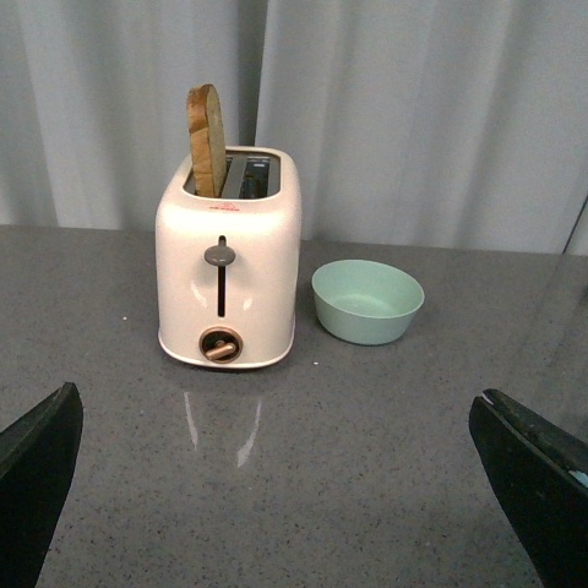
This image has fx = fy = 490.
TCP lateral offset to the bread slice - Left: 1in
gap fingertips the toaster - 11in
